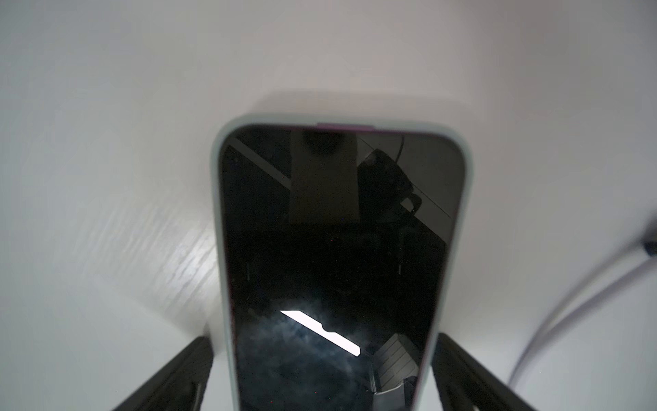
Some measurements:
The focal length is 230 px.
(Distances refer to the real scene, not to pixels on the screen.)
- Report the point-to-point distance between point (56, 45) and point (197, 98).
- 3.8 cm
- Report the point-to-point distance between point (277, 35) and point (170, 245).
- 7.5 cm
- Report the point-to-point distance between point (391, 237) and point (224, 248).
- 6.0 cm
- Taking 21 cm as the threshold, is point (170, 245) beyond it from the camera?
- no
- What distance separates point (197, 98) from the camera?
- 6.8 cm
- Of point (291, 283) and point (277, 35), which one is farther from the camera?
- point (291, 283)
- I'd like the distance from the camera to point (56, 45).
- 6.3 cm
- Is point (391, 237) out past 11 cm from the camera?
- no
